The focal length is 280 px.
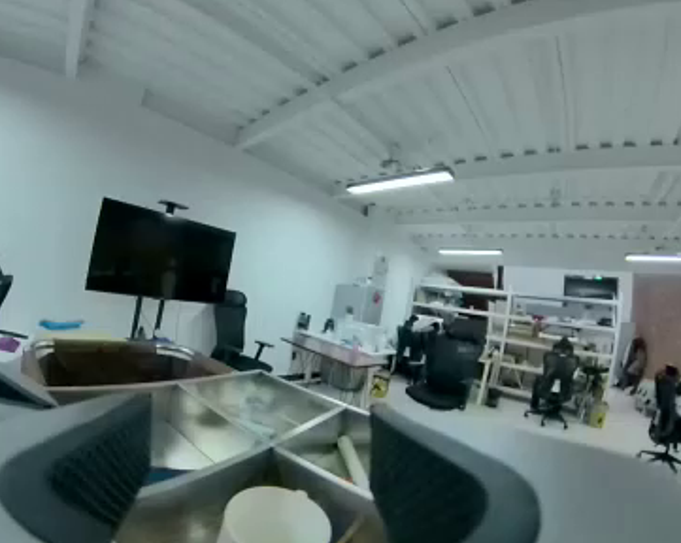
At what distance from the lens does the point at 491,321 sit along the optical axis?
5365 mm

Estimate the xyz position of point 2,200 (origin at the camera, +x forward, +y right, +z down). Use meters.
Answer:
(1.228, -2.648, -0.569)

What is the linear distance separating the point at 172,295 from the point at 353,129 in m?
2.275

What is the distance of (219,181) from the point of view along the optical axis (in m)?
2.738

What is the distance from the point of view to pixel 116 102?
6.042 feet

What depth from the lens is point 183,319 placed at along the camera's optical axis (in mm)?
2588

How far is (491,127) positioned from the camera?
7.530 feet

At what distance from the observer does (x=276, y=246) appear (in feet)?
10.958

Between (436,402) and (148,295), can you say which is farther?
(436,402)

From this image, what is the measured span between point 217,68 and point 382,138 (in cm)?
163.1

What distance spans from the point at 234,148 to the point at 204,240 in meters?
1.213

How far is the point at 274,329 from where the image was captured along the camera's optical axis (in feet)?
11.102

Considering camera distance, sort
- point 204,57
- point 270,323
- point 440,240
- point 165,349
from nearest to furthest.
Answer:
point 165,349 → point 204,57 → point 270,323 → point 440,240

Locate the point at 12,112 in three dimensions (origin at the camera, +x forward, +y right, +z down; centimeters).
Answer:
(115.8, -263.8, -137.9)

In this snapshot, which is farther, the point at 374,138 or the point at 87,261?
the point at 374,138

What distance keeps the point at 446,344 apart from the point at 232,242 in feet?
7.916

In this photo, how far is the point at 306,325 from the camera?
3610 mm

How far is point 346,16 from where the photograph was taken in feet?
4.502

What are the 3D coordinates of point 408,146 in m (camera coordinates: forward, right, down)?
(2.815, 0.726, -1.246)

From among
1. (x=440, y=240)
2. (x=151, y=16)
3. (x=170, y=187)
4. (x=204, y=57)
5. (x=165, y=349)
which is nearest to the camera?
(x=165, y=349)

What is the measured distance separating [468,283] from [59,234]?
6.678 meters

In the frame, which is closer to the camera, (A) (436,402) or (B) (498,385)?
(A) (436,402)

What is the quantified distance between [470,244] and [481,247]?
20.7 centimetres
